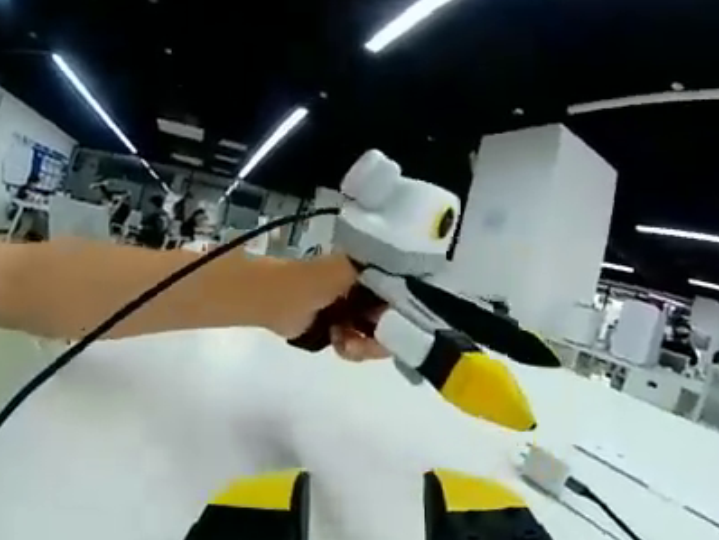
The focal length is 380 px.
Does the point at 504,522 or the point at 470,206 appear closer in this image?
the point at 504,522

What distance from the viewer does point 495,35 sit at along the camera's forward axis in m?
2.278

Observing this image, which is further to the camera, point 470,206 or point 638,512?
point 470,206

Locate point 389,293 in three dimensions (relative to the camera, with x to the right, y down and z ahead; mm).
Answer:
(19, 15, 240)

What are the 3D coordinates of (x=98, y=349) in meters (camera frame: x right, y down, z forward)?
(-0.285, 0.078, 0.338)

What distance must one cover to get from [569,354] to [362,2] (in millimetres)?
3153

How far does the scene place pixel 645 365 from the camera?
77.00 inches

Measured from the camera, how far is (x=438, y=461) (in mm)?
304

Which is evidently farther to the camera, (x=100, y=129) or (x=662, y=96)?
(x=100, y=129)

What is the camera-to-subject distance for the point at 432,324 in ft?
0.691

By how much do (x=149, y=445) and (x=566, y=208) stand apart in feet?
11.176

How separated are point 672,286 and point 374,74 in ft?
16.125

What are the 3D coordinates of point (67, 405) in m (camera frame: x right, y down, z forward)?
(-0.224, 0.096, 0.215)

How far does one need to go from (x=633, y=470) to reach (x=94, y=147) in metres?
6.939

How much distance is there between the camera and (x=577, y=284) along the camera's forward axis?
3082 mm

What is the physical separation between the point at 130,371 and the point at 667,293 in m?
6.088

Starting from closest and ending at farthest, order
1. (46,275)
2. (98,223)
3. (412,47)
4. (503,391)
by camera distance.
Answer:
1. (503,391)
2. (46,275)
3. (98,223)
4. (412,47)

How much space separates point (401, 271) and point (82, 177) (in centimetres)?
663.8

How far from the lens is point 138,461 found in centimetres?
19.1

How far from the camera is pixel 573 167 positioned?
2.954m

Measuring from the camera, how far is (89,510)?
130 mm

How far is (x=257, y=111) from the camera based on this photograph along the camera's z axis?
461.0cm

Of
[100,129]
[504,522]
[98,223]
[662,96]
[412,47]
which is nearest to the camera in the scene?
[504,522]
